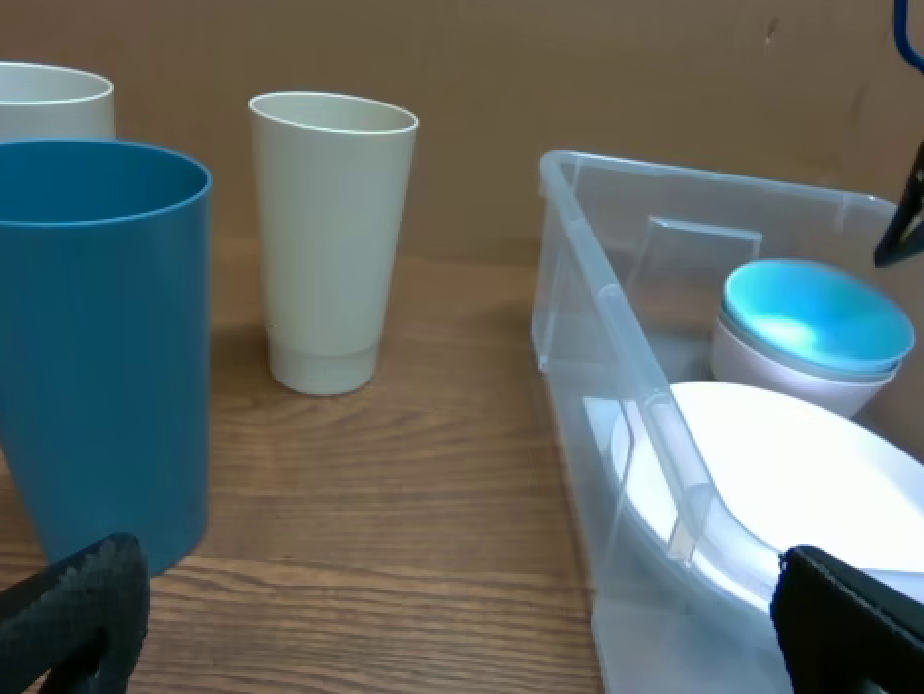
(1) Is the container near (x=655, y=227) positioned less than 300 millimetres from the arm's fingertips?
Solution: No
(2) Compute the distance between the fingertips and the light blue round bowl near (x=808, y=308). A rough figure will do. Don't use digits.
Solution: Four hundred nineteen millimetres
